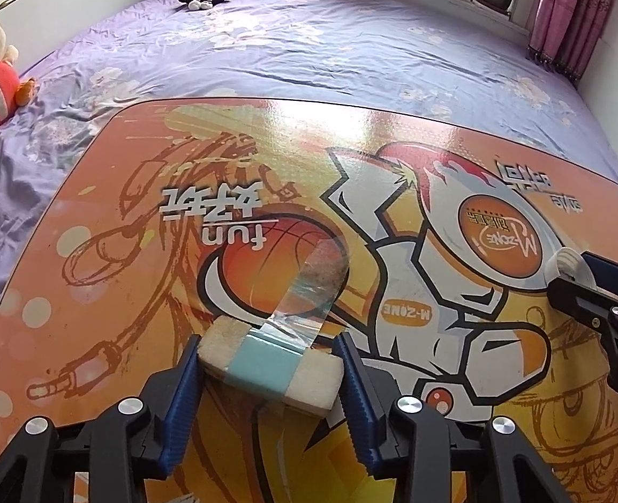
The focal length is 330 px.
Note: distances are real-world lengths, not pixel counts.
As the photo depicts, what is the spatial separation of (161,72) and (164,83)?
81 mm

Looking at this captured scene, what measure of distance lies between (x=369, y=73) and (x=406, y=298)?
816 millimetres

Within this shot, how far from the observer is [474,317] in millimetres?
141

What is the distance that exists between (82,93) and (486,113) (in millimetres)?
1092

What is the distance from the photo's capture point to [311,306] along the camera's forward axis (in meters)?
0.138

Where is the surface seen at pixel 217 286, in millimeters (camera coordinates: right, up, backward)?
(-40, -15, -140)

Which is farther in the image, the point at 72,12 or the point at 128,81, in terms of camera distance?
the point at 72,12

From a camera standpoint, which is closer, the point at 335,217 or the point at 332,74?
the point at 335,217

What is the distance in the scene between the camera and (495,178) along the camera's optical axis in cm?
20.4

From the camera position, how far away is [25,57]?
27.53 inches

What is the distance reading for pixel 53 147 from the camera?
0.549m

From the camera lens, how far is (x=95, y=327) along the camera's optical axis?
0.122 meters

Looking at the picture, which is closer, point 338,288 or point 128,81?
point 338,288

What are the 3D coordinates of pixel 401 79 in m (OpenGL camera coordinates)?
(0.261, 0.463, -0.783)

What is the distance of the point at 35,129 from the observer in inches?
22.25

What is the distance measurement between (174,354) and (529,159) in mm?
293

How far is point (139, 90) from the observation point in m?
0.664
